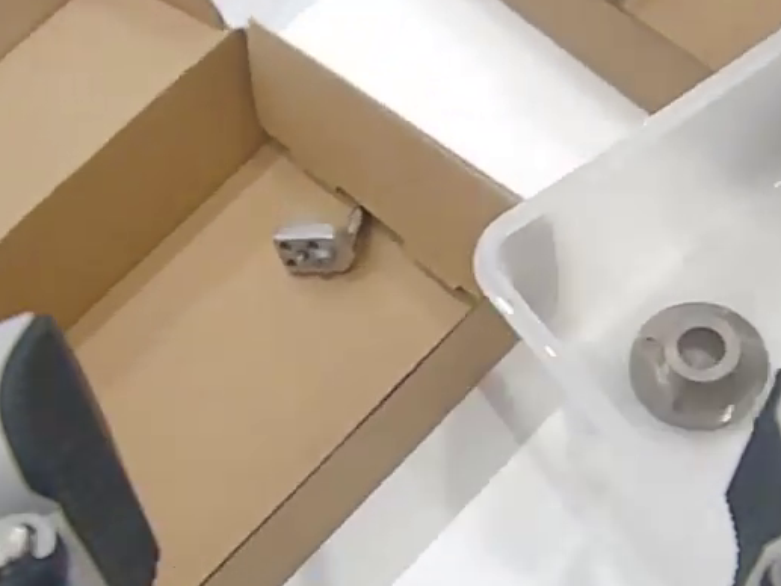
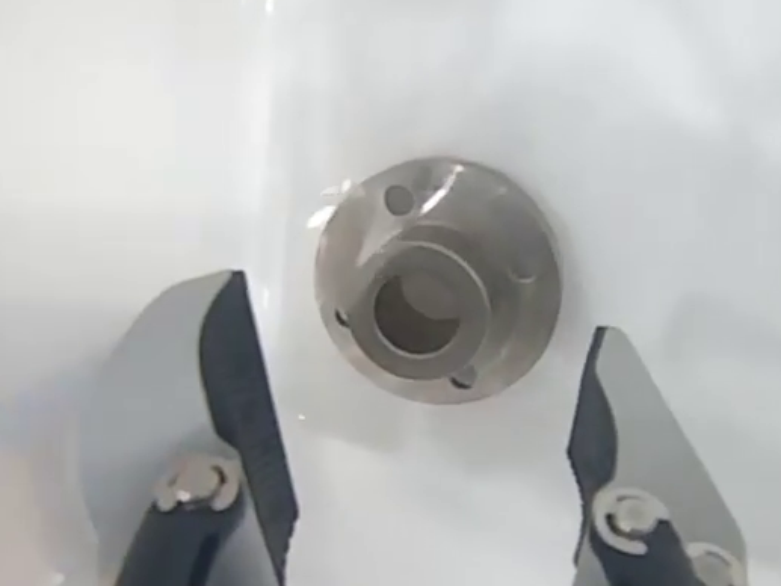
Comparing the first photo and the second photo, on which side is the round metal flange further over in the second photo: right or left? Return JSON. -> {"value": "left"}
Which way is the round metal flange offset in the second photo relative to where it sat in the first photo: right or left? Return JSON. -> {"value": "left"}
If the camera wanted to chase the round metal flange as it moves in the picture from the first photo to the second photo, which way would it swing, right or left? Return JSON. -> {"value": "left"}
